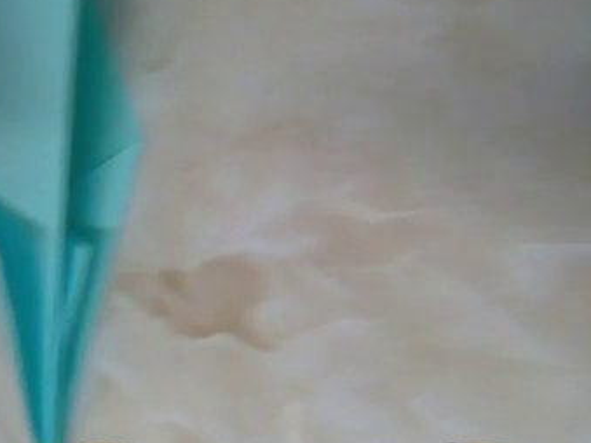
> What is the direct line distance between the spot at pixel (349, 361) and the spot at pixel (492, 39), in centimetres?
Approximately 9.0 centimetres.
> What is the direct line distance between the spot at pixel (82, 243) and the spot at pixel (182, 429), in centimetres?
Approximately 7.0 centimetres.
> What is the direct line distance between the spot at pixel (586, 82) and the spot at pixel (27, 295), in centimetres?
Approximately 18.7 centimetres.
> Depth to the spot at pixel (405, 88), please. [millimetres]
Approximately 176 millimetres.
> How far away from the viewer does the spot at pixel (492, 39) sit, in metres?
Approximately 0.164 metres.
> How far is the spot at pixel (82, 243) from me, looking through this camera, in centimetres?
Approximately 23.0 centimetres.
